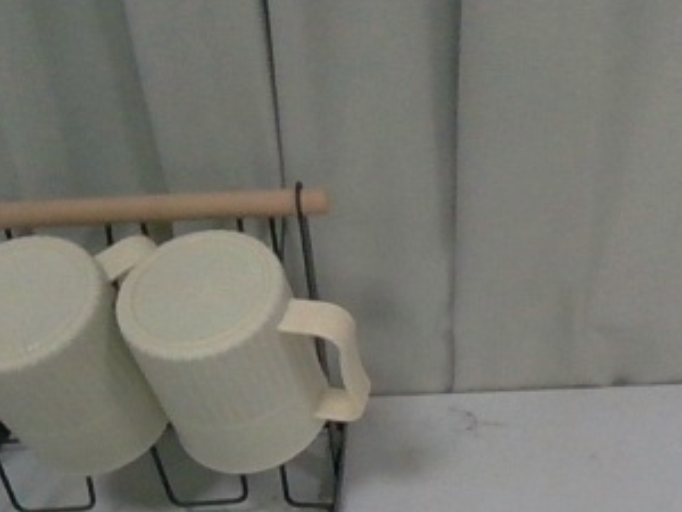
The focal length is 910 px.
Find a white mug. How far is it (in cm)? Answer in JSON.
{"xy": [26, 331], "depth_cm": 38.6}
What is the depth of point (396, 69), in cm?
47.1
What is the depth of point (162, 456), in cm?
52.9
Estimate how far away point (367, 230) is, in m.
0.529
